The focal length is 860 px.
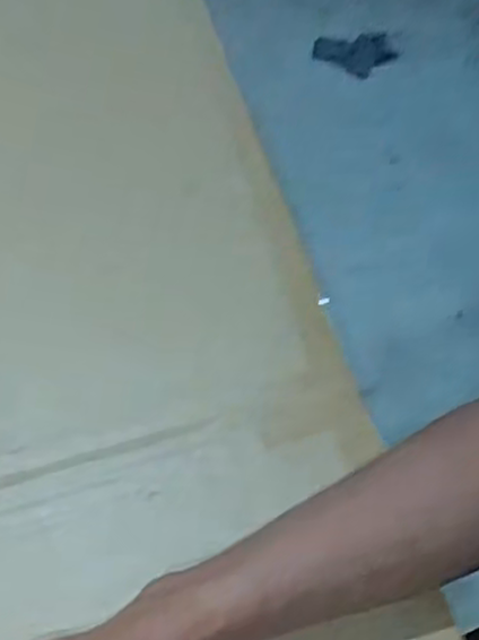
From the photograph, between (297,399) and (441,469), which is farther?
(297,399)

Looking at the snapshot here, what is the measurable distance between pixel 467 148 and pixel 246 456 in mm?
1232

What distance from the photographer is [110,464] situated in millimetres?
528

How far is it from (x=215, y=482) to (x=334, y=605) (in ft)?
0.40

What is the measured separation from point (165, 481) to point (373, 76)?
1.46 metres

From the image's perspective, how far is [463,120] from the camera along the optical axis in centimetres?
164.4

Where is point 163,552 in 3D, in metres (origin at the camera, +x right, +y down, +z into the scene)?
(-0.046, 0.140, 0.506)

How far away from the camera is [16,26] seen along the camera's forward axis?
84.5 cm

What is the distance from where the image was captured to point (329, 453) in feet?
1.73

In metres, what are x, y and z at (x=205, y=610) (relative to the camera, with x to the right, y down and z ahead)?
(-0.017, 0.141, 0.407)

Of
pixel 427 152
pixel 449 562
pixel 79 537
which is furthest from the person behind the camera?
pixel 427 152

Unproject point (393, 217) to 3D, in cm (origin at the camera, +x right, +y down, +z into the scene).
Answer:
(27.6, -17.5, 160.1)

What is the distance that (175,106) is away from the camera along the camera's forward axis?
0.94 metres

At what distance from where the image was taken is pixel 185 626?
0.40 metres

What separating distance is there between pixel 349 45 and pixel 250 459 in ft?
4.77

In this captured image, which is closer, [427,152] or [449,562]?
[449,562]

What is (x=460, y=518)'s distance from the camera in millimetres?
419

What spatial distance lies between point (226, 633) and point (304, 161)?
1.32m

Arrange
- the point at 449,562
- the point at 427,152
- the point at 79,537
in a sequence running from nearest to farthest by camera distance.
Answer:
the point at 449,562 → the point at 79,537 → the point at 427,152

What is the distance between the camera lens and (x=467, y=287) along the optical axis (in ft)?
5.11

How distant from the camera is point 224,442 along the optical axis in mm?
527

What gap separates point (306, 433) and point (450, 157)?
1196 millimetres

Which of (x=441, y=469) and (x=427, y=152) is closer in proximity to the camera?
(x=441, y=469)
